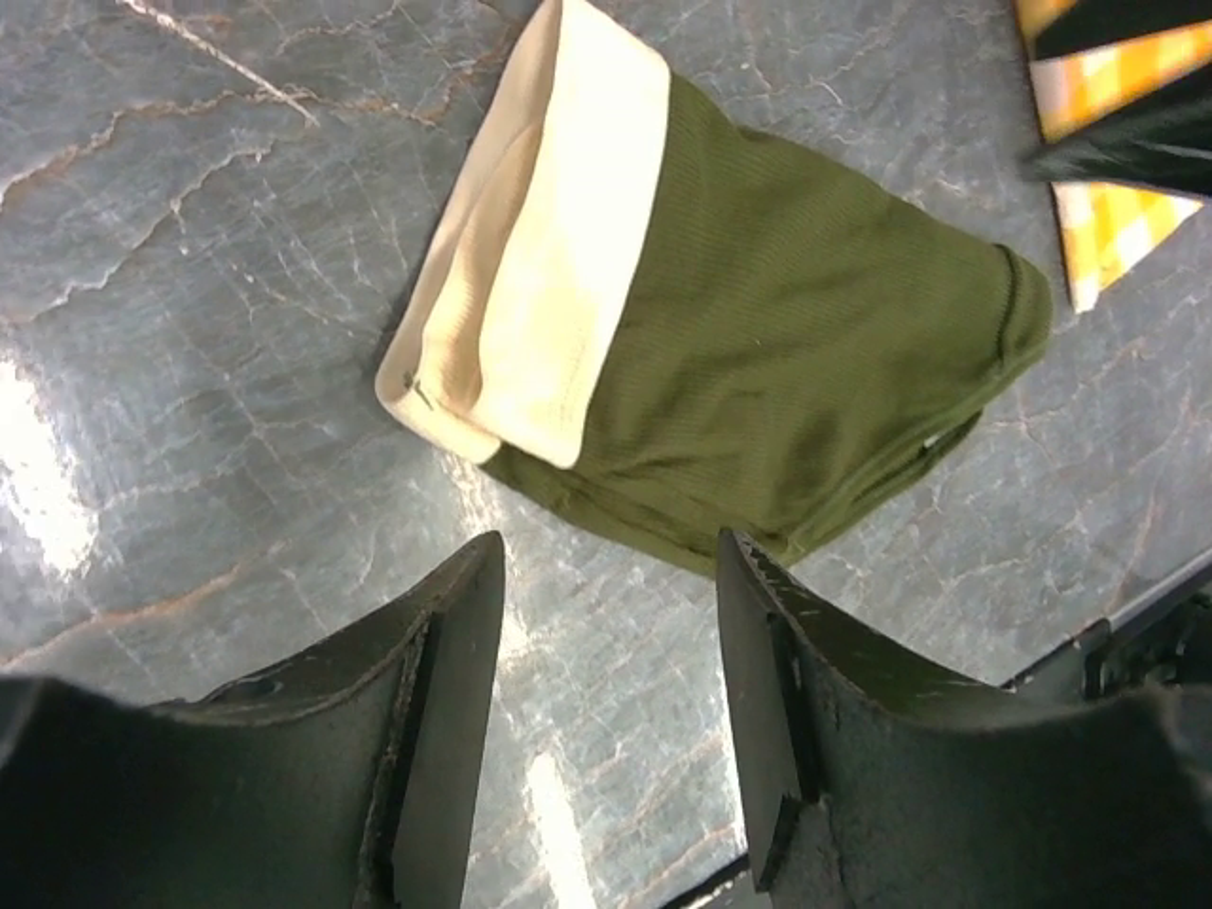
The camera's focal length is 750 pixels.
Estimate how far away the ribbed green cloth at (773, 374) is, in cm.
26.5
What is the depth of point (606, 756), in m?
0.262
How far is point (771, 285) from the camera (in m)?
0.242
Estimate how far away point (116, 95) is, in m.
0.163
